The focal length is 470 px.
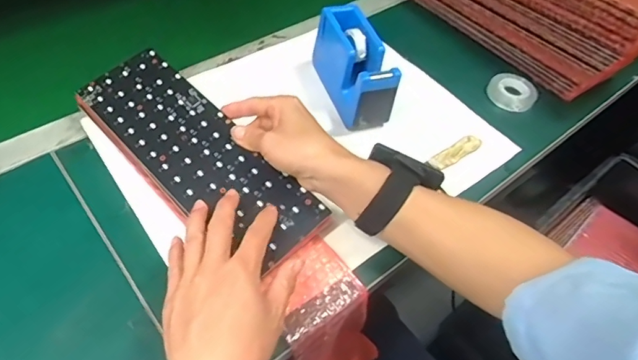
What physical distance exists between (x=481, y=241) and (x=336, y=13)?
0.304 metres

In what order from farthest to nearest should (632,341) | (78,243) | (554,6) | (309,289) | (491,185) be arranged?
(554,6), (491,185), (78,243), (309,289), (632,341)

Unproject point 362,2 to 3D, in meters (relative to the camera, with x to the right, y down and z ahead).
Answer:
(0.066, -0.268, 0.702)

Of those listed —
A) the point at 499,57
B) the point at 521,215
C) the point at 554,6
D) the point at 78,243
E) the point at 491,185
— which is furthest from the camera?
the point at 521,215

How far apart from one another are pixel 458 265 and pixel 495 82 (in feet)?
0.979

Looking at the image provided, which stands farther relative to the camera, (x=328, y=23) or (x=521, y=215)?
(x=521, y=215)

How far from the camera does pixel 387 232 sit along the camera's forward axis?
15.88 inches

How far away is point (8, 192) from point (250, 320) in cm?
29.5

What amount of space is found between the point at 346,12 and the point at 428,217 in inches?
10.87

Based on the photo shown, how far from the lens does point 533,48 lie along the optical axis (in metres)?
0.601

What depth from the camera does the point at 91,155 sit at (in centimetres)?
45.7

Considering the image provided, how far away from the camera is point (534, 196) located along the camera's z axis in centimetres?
147.1

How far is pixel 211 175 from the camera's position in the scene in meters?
0.424

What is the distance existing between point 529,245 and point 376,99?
20.2 cm

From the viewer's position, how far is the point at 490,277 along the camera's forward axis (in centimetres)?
37.8

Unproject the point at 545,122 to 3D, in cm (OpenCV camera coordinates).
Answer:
(27.0, -6.9, 57.2)

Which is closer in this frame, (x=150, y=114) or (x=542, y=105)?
(x=150, y=114)

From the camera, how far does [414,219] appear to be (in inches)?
15.04

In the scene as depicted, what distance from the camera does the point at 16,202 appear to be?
0.436m

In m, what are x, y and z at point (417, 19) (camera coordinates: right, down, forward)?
(0.145, -0.237, 0.694)

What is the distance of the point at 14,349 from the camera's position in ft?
1.307

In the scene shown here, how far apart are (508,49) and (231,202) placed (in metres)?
0.448

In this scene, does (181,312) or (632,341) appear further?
(181,312)
